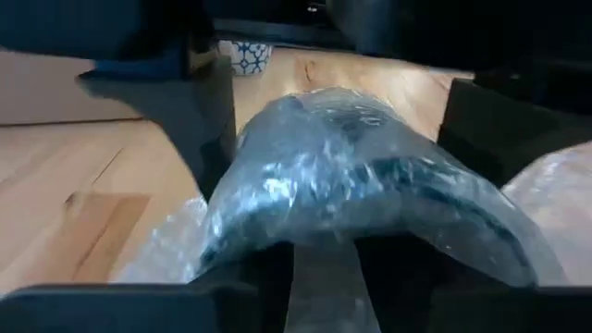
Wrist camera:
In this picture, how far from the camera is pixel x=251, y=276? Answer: 2.4 inches
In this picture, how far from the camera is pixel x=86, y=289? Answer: 1.4 inches
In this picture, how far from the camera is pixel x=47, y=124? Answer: 9.7 inches
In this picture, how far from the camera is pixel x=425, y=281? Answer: 2.4 inches
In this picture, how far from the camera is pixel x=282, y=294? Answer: 3.0 inches
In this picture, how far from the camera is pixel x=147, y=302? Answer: 1.4 inches
